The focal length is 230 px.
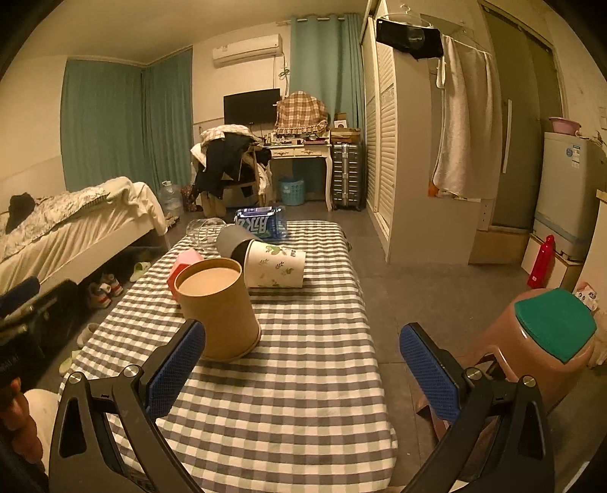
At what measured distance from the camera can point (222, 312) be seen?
209 mm

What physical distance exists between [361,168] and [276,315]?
232.7cm

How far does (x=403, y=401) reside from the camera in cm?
61.2

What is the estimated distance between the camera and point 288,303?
1.037 ft

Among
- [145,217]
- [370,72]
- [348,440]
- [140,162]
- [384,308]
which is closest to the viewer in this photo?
[348,440]

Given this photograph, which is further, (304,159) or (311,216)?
(304,159)

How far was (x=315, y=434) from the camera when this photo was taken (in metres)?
0.153

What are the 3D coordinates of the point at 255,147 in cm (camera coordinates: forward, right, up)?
(184.0, -41.6, 92.0)

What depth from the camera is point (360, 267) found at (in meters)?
1.400

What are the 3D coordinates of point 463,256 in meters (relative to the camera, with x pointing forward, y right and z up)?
(1.318, 1.075, -0.016)

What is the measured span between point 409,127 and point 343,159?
121.9 cm

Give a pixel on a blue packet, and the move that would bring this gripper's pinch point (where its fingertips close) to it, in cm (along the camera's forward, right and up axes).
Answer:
[260, 223], offset (35.2, -9.2, 10.1)

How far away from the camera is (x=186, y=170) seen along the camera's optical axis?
2.991m

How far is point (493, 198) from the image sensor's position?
3.634 ft

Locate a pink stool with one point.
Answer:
[525, 361]

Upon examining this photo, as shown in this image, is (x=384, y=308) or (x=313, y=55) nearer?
(x=384, y=308)

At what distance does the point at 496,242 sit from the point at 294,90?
2.608 meters

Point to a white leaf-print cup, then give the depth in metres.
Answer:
(275,263), 0.317 metres

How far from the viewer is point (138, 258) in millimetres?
1557

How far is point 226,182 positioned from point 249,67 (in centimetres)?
181.9
